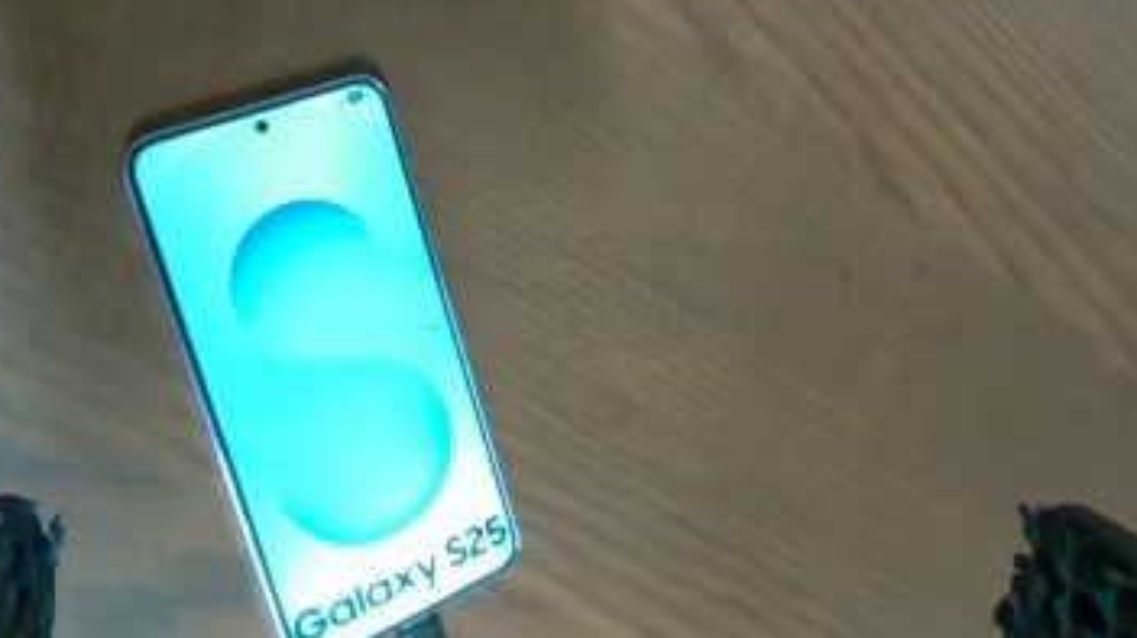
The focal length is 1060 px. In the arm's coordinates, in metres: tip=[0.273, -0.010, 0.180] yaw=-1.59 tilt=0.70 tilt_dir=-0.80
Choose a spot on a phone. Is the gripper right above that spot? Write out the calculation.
Phone: at (273, 186)
Spot straight below the gripper: (135, 338)
Gap right in the image ≈ 0.031 m
Gap up in the image ≈ 0.038 m
Image right, in the arm's axes = (cos(yaw), sin(yaw)) = (cos(-1.59), sin(-1.59)) = (-0.019, -1.000)
Image up, in the arm's axes = (-sin(yaw), cos(yaw)) = (1.000, -0.019)
Move = gap right × image right + gap up × image up = 0.031 × (-0.019, -1.000) + 0.038 × (1.000, -0.019) = (0.037, -0.032) m
New position = tip + move = (0.273, -0.010) + (0.037, -0.032) = (0.310, -0.042) m
Distance to move = √(0.037² + (-0.032)²) = 0.049 m
Lined up (within 0.02 m)? 0.049 ≥ 0.02, so no
